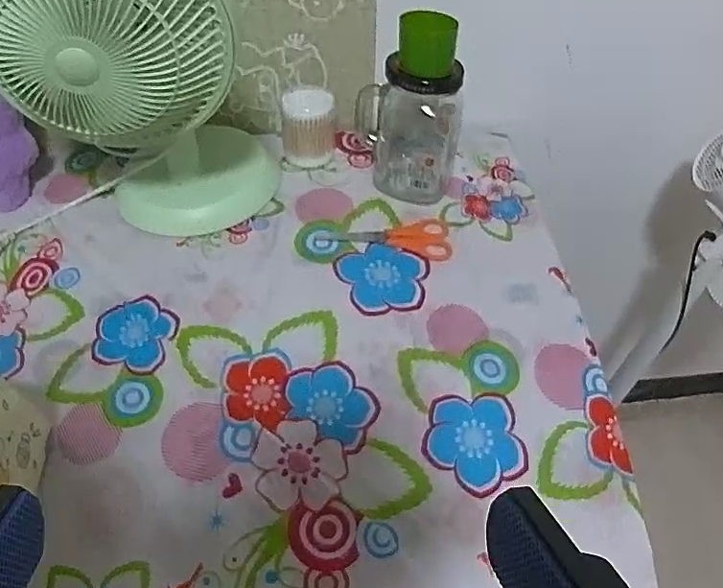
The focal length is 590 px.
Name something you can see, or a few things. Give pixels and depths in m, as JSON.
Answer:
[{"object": "box", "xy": [11, 443], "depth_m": 0.328}]

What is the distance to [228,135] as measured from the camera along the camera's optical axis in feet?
2.069

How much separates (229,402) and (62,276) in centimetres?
22.4

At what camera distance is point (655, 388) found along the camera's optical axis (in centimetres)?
130.4

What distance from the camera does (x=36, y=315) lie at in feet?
1.576

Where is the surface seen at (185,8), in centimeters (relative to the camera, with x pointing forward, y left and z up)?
(35.2, 11.1, 19.5)

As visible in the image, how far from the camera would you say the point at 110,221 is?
0.566 meters

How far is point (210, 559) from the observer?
1.157 feet

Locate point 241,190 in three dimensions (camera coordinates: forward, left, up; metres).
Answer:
(0.573, 0.118, 0.104)

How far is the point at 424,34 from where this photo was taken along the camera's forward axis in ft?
1.544

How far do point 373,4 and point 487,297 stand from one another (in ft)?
1.076

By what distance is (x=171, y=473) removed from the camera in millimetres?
392

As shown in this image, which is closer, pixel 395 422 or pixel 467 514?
pixel 467 514

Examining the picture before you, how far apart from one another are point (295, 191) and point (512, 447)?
1.101ft

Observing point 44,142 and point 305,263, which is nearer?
point 305,263

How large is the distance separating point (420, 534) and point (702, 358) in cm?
117.2

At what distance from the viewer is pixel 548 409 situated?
44.7 centimetres

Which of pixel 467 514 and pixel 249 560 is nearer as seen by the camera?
pixel 249 560
